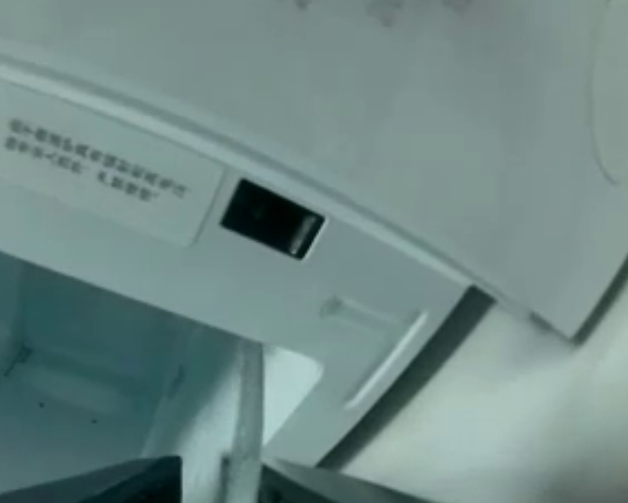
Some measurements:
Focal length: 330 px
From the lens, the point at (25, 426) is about 23.9 centimetres away.
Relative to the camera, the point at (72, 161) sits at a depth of 6.2 centimetres.
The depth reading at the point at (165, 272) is 7.9 centimetres.
